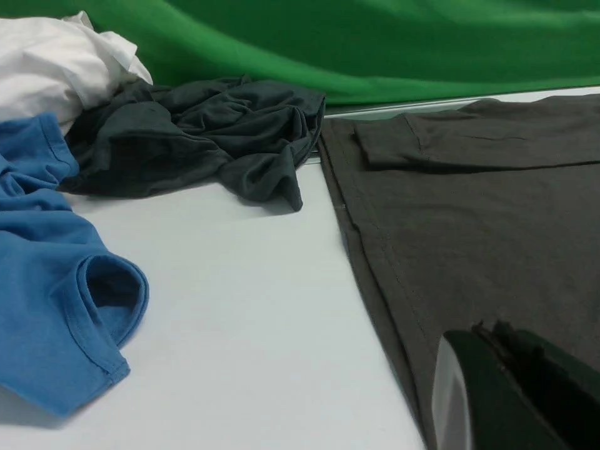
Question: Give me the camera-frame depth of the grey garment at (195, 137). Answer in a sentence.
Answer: Its depth is about 50.2 cm.

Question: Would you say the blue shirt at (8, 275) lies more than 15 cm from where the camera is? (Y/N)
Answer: Y

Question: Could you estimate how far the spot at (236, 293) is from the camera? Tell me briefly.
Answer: Approximately 39.0 cm.

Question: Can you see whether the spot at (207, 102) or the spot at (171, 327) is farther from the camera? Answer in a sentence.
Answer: The spot at (207, 102) is deeper.

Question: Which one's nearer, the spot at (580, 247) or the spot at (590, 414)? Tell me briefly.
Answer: the spot at (590, 414)

